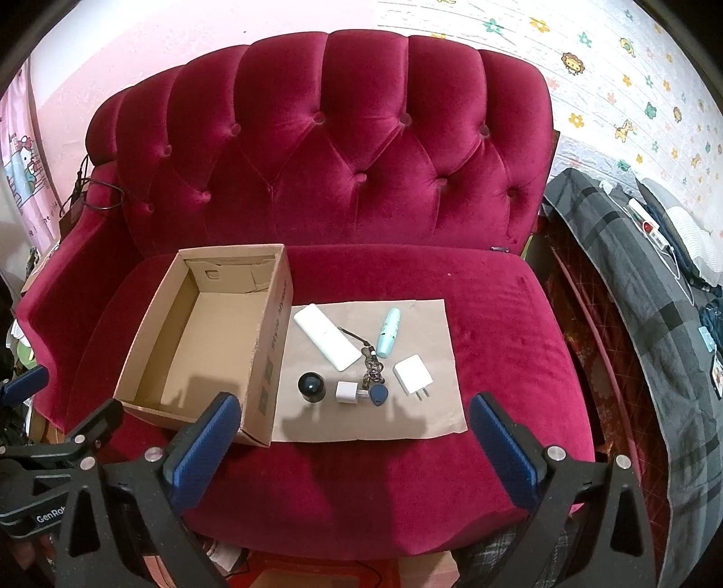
Input: At what distance from the camera does the red sofa @ (362, 181) appear?
(a) 548mm (b) 267mm
Output: (a)
Input: Camera distance of the little white cube plug @ (346, 392)?
(a) 383mm (b) 244mm (c) 155mm
Output: (a)
Input: From the camera's point of view, is the long white remote @ (326, 337) more than 900mm away?
(a) No (b) Yes
Output: (a)
Input: Please tell me the depth of the flat brown paper sheet @ (429, 407) as seen from the camera.
(a) 188mm (b) 394mm
Output: (b)
Input: How far is it from the mint green tube @ (389, 332) over to the round black knob @ (311, 386)?
(a) 72mm (b) 153mm
Output: (b)
Input: Please tell me the depth of the mint green tube @ (389, 332) as seen from the camera.
(a) 447mm (b) 219mm
Output: (a)
Input: Ranking the round black knob @ (311, 386) and the surface at (468, 279) by distance from the camera, which comes out farther?
(a) the round black knob @ (311, 386) (b) the surface at (468, 279)
Output: (b)
